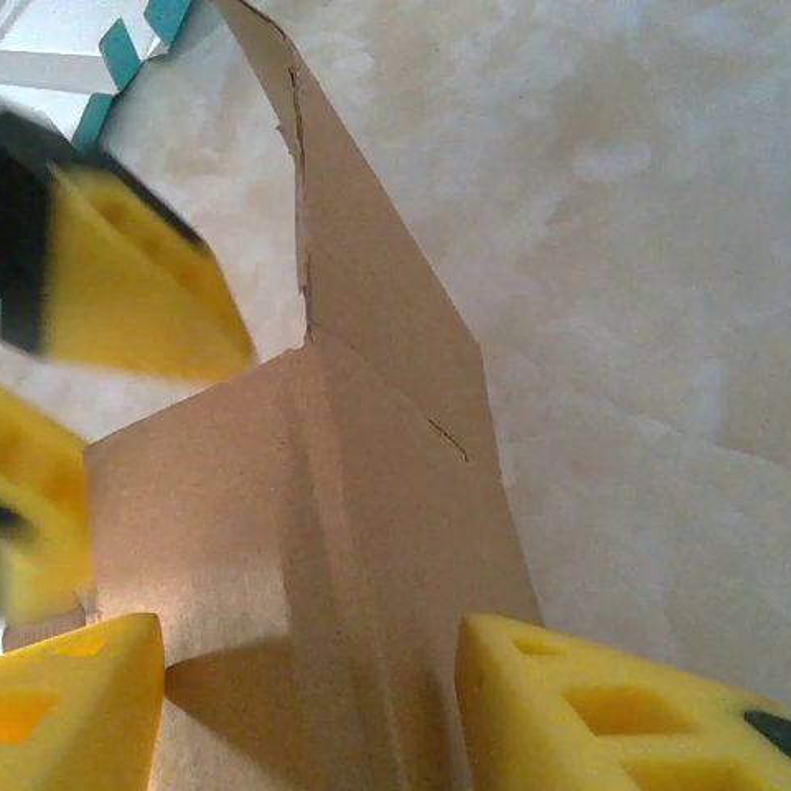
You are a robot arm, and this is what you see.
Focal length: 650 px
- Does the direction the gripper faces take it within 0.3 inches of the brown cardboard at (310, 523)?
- nope
